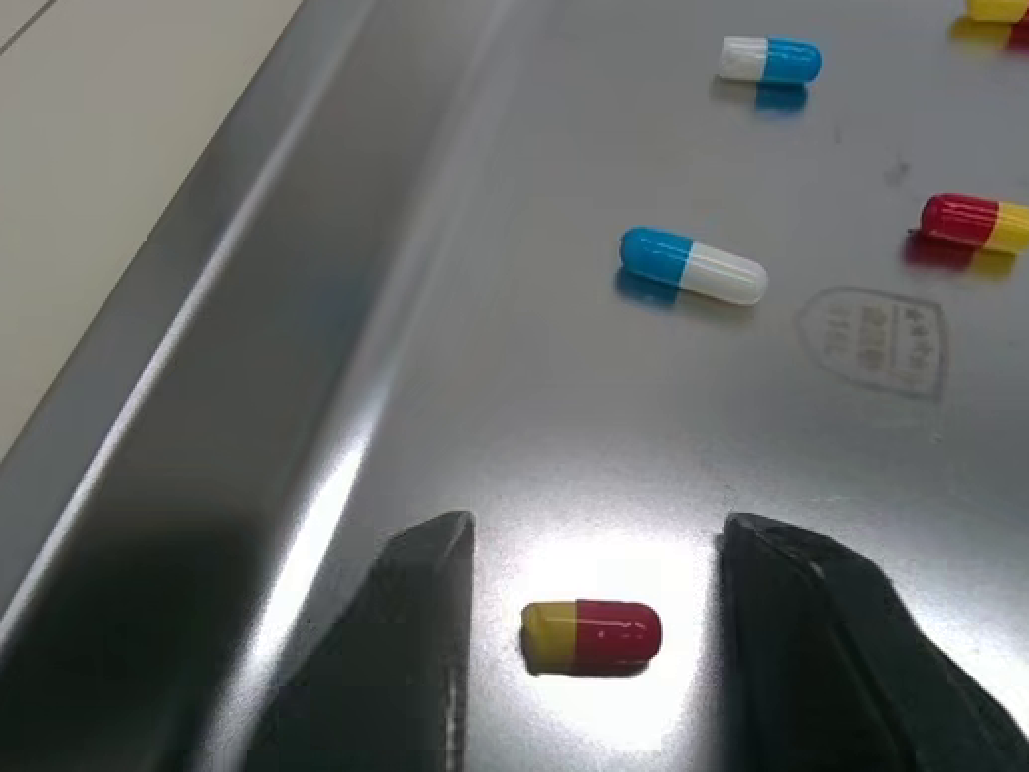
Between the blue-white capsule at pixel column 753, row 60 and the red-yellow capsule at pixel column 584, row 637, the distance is 11 cm.
